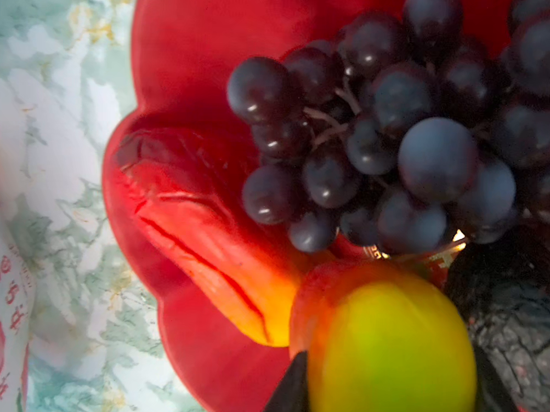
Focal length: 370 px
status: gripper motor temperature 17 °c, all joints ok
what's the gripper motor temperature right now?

the gripper motor is at 17 °c.

how far between the spot at pixel column 193, row 382 and the small red-yellow-green fruit at column 391, row 381
Use cm.

Looks like 15.7 centimetres.

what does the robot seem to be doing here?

it looks like it's picking up or placing a fruit at the dish.

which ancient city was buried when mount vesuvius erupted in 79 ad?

pompeii

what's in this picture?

it's a close-up of a scalloped red dish holding dark grapes and some other colorful fruit-like items on a marbled surface.

Of the small red-yellow-green fruit at column 391, row 381 and the spot at pixel column 375, row 67, is the latter farther from the camera?

yes

How far from the camera would you say the spot at pixel column 232, row 312 is, in cm?

Roughly 16.0 centimetres from the viewpoint.

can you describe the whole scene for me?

a shiny red dish with a wavy edge sits on a pale green and white marbled surface. in and over it are a bunch of dark grapes, a long red and yellow item, a rounded yellow-green and red one between dark gripper fingers, and something black and wrinkled at the right. part of a white thing with red markings shows at the left edge.

